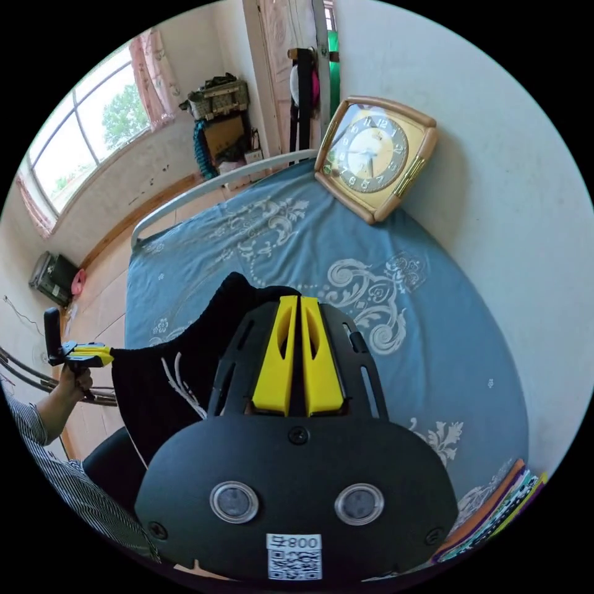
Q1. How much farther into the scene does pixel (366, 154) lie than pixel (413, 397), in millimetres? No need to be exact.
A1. 126 mm

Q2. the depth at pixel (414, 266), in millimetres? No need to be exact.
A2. 441 mm

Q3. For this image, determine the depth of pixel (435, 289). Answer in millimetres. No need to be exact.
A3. 404 mm

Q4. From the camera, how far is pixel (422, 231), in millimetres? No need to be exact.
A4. 492 mm

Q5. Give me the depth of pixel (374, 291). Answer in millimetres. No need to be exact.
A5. 427 mm

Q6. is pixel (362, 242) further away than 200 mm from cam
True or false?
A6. True

